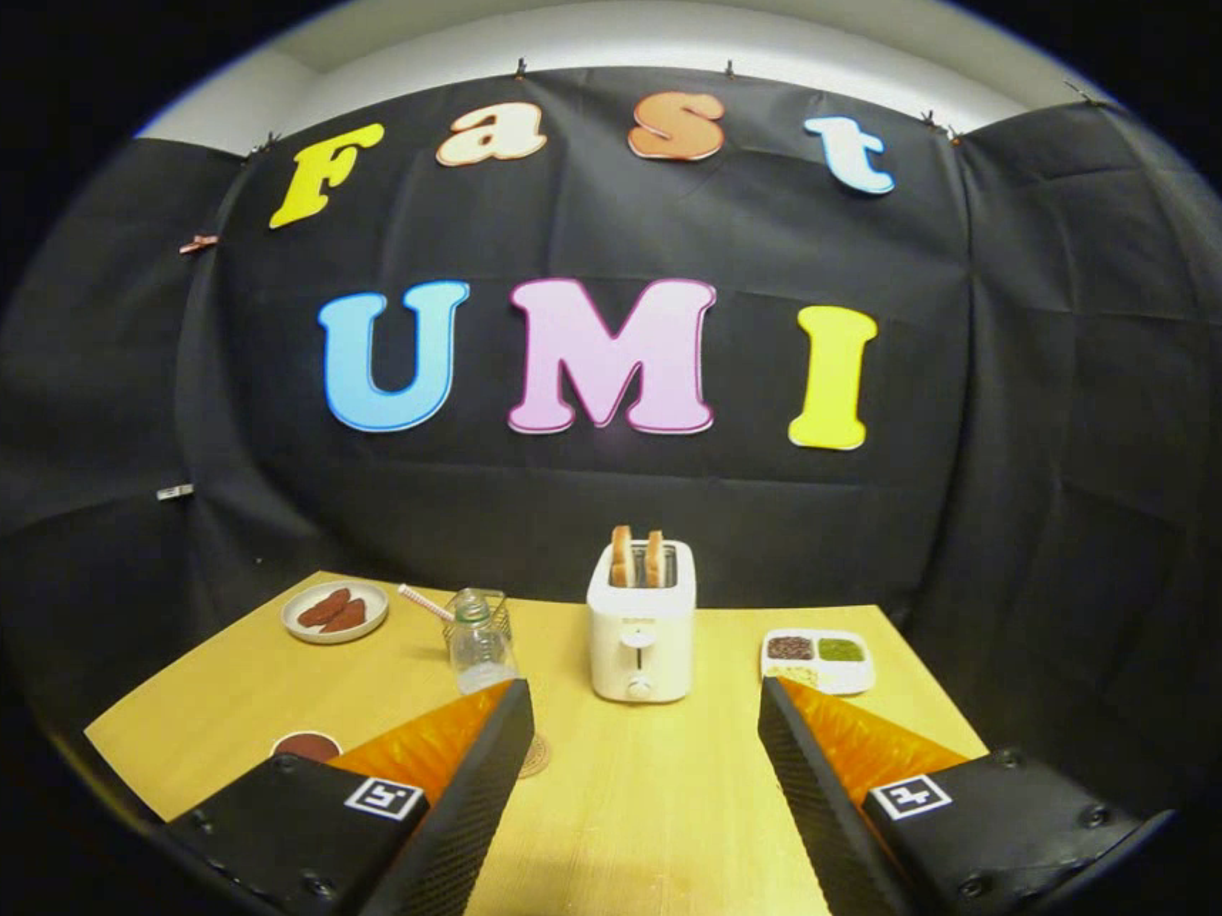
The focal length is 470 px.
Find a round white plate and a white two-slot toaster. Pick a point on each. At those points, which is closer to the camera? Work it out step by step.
Round white plate: at (371, 594), depth ~ 70.8 cm
White two-slot toaster: at (643, 618), depth ~ 47.2 cm
Comparison: 47.2 < 70.8
Closer to the camera: white two-slot toaster
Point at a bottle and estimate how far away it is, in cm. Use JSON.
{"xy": [477, 640], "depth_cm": 54.4}
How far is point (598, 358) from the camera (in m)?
0.750
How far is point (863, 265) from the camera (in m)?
0.724
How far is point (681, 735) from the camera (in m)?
0.452
